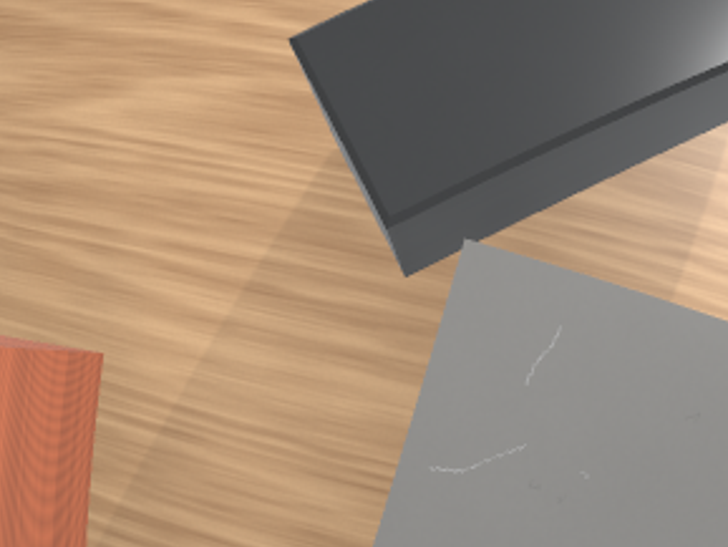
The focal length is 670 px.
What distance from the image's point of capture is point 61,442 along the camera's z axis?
0.118 m

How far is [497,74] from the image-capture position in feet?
0.276

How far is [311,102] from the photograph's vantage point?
13.6cm

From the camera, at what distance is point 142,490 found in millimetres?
128

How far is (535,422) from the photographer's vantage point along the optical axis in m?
0.079

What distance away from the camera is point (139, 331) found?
13.3 centimetres

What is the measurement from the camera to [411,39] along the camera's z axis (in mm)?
86

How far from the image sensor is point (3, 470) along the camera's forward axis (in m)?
0.099

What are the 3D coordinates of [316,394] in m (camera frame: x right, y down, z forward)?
(-0.009, 0.023, 0.127)

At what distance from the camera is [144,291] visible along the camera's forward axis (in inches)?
5.29
